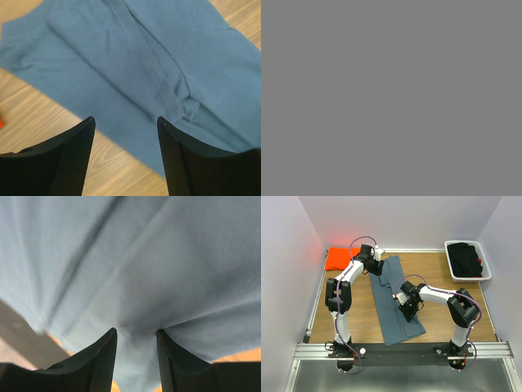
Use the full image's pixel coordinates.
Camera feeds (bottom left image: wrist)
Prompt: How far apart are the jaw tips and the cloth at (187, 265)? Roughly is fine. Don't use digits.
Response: three inches

